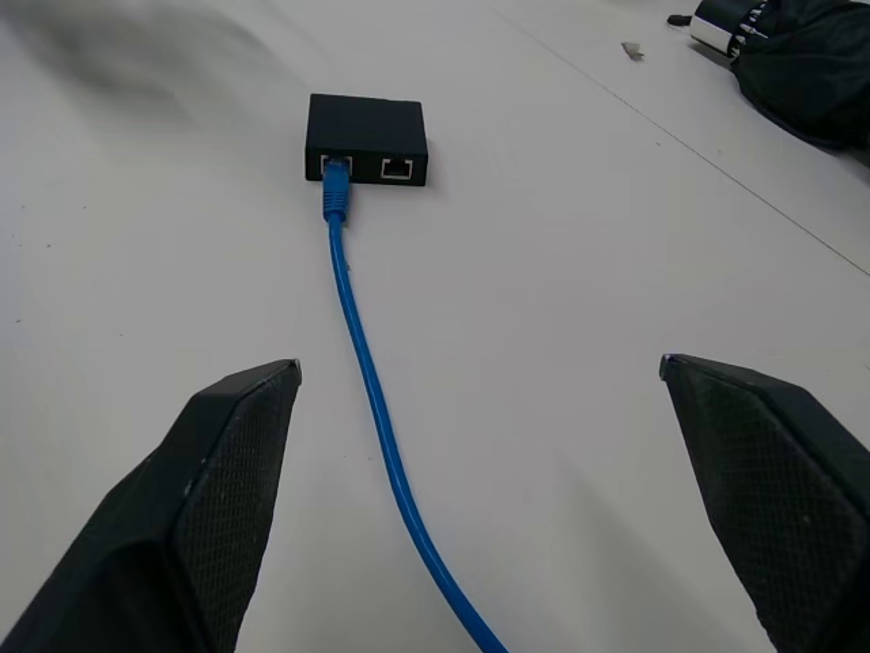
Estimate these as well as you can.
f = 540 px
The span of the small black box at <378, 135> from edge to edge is 5 centimetres.
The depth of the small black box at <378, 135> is 25 centimetres.
